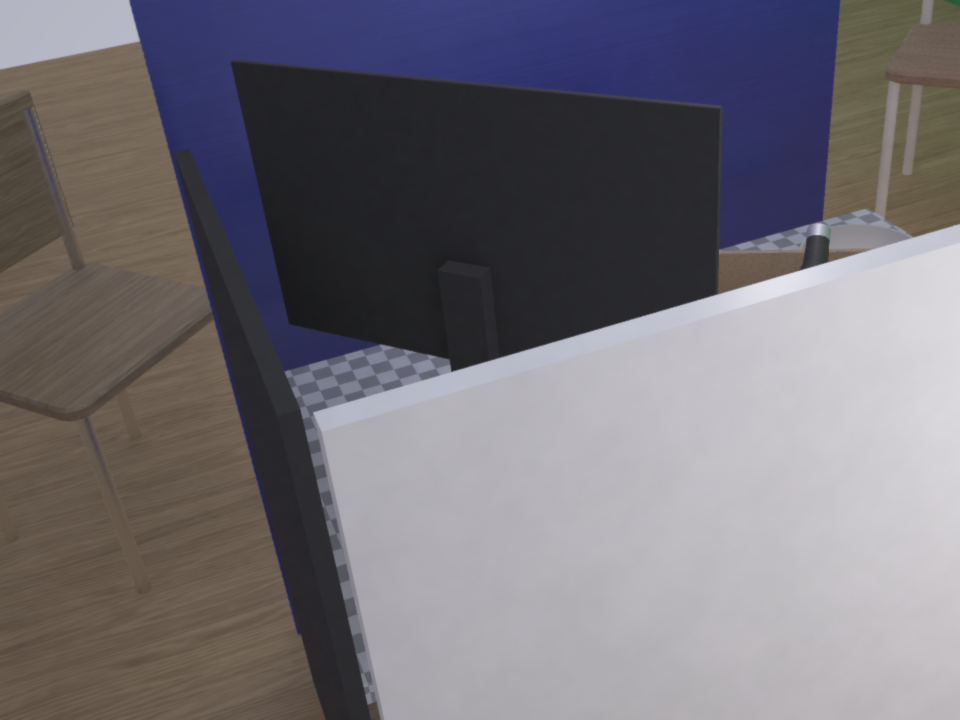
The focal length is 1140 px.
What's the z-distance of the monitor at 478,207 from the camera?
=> Roughly 4.1 feet
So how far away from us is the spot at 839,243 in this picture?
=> Roughly 5.8 feet
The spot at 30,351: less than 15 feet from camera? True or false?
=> True
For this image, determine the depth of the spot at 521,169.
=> Roughly 3.9 feet
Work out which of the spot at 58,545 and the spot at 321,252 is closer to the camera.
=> The spot at 321,252
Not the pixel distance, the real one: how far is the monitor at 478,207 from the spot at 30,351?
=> Roughly 4.1 feet
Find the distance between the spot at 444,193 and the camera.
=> Roughly 4.1 feet
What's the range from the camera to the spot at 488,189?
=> Roughly 4.0 feet
